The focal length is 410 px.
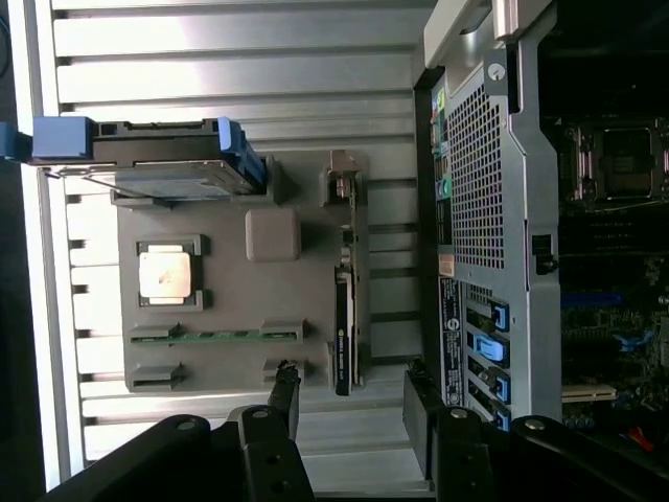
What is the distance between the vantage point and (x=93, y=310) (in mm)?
362

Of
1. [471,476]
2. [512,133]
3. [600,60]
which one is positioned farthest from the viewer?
[600,60]

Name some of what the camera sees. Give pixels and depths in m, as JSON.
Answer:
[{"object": "gpu", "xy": [343, 313], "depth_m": 0.289}]

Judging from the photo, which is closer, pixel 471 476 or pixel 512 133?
pixel 471 476

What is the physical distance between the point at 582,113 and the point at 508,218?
20.3 centimetres

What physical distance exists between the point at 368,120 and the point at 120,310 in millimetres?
273

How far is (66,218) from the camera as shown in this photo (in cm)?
36.0

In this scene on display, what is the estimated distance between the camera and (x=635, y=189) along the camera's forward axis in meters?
0.352

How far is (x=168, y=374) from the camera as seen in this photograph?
335 mm

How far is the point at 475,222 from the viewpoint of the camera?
0.269m

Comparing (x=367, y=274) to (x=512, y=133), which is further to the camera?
(x=367, y=274)

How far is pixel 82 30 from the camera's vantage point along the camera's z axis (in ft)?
1.171

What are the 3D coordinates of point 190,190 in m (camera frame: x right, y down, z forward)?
(-0.103, -0.047, 0.296)

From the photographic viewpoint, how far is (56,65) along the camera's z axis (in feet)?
1.174

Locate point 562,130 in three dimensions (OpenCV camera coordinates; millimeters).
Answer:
(197, -108, 350)

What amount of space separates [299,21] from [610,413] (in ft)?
1.439

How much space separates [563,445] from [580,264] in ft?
1.035

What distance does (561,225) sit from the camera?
13.88 inches
